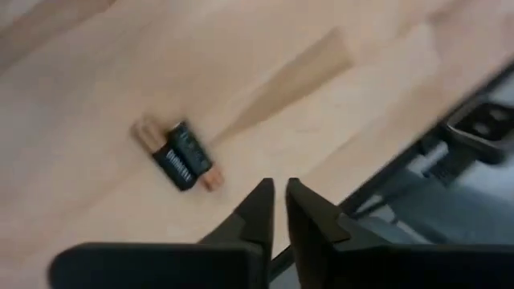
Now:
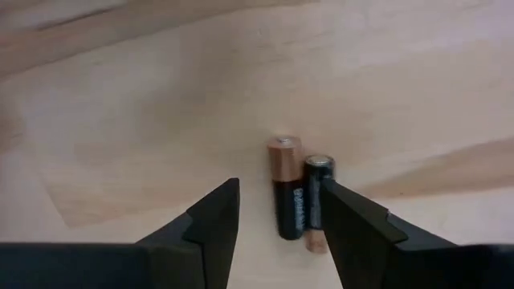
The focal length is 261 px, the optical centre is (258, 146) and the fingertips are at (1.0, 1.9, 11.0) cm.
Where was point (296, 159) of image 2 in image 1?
[154, 132]
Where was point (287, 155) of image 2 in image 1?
[146, 133]
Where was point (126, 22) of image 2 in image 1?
out of view
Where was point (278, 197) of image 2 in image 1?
[160, 164]
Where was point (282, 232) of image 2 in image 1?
[178, 188]
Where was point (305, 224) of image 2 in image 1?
[191, 173]
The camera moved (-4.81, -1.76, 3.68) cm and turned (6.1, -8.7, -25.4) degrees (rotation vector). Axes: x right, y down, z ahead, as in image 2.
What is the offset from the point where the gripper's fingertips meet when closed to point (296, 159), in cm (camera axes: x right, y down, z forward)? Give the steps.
Same point in image 1: (154, 132)
Lens distortion: small
Corrected for the turn = (154, 132) rotated by (-6.1, 8.7, 25.4) degrees = (206, 126)
Shift in x = 206 - 296 = -90 px
Pixels from centre = 206 - 258 = -52 px
Depth = (focal length * move right - pixels from centre * move ahead) / shift = (261 * (-4.81) - (-52) * 3.68) / (-90) = (-1255.41 - (-191.36)) / (-90) = -1064.05 / (-90) = 11.8 cm
Right of the camera = (x - centre x) * depth / focal length = (296 - 258) * 11.8 / 261 = 1.7 cm
Down from the camera = (y - centre y) * depth / focal length = (159 - 146) * 11.8 / 261 = 0.6 cm
From the fingertips = (right, down, depth) - fingertips = (1.7, 0.6, 11.8) - (1.0, 1.9, 11.0) = (0.7, -1.3, 0.8) cm
If I closed now, would that point be between the fingertips? maybe
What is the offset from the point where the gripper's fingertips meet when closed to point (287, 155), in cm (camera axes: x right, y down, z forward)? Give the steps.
Same point in image 1: (146, 133)
Lens distortion: small
Corrected for the turn = (146, 133) rotated by (-6.1, 8.7, 25.4) degrees = (199, 124)
Shift in x = 199 - 287 = -88 px
Pixels from centre = 199 - 258 = -59 px
Depth = (focal length * move right - pixels from centre * move ahead) / shift = (261 * (-4.81) - (-59) * 3.68) / (-88) = (-1255.41 - (-217.12)) / (-88) = -1038.29 / (-88) = 11.8 cm
Right of the camera = (x - centre x) * depth / focal length = (287 - 258) * 11.8 / 261 = 1.3 cm
Down from the camera = (y - centre y) * depth / focal length = (155 - 146) * 11.8 / 261 = 0.4 cm
From the fingertips = (right, down, depth) - fingertips = (1.3, 0.4, 11.8) - (1.0, 1.9, 11.0) = (0.3, -1.5, 0.8) cm
If I closed now, would that point be between the fingertips? maybe
